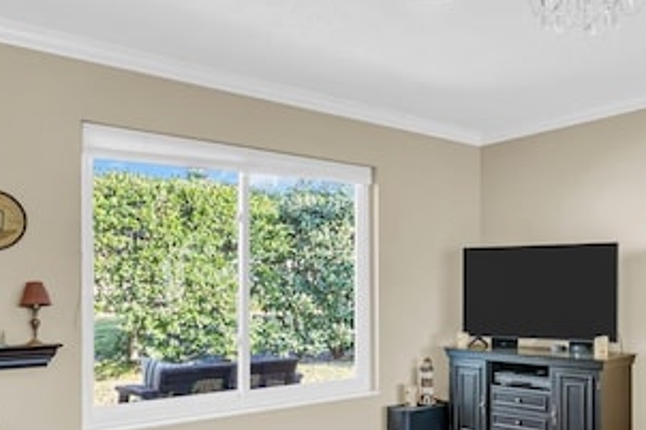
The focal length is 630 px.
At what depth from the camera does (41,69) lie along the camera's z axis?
3.91 m

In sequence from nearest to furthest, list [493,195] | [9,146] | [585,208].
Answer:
1. [9,146]
2. [585,208]
3. [493,195]

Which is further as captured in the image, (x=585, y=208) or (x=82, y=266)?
(x=585, y=208)

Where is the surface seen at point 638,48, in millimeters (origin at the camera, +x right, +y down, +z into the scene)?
(1831, -970, 3543)

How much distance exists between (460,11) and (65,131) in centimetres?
229

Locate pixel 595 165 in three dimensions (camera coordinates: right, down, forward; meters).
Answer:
(2.11, -0.39, 4.69)

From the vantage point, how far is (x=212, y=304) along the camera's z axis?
14.4ft

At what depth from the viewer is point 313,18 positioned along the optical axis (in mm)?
3481

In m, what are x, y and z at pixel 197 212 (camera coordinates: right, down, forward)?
(-0.79, 0.01, 4.42)

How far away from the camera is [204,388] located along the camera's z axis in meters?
4.27

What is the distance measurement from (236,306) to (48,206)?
129cm

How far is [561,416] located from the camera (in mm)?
4136

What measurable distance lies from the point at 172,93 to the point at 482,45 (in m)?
1.94

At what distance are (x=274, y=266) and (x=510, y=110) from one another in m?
2.19

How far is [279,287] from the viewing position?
15.4 ft

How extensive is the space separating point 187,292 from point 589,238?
2.97 metres

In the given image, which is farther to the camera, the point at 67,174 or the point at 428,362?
the point at 428,362

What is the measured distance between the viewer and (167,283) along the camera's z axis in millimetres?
4251

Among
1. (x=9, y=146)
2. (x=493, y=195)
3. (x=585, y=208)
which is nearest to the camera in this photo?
(x=9, y=146)

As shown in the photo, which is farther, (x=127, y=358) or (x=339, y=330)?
(x=339, y=330)

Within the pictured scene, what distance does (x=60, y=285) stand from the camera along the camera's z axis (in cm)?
383

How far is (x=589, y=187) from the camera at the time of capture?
4.71 metres

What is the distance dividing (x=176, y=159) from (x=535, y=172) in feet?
9.26
